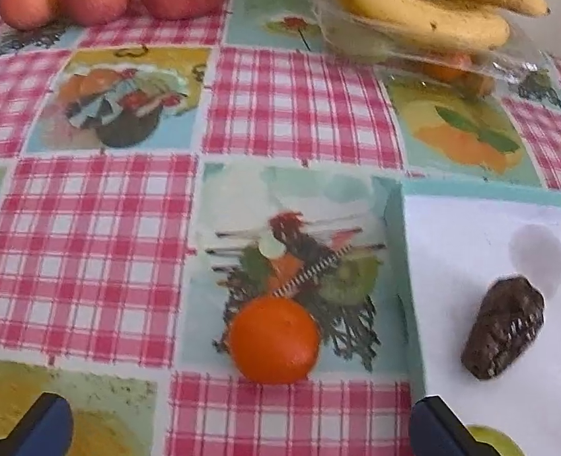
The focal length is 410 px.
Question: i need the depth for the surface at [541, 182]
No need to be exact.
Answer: 26 cm

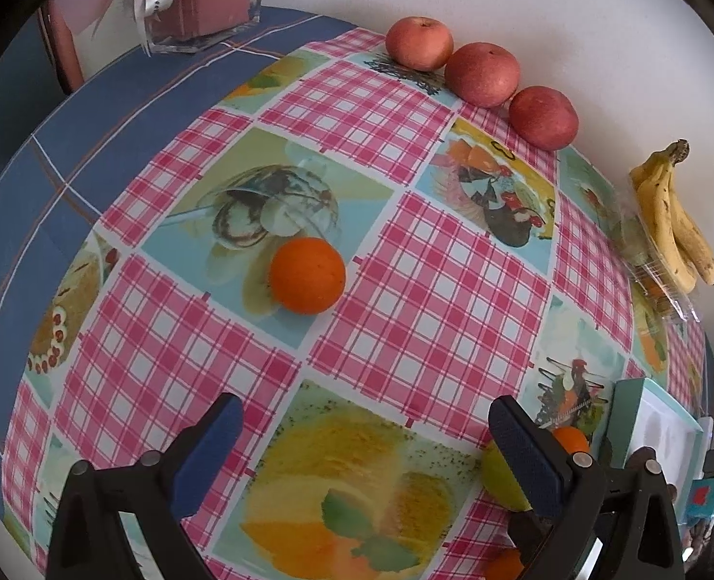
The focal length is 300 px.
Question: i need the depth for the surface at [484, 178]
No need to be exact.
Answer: 19 cm

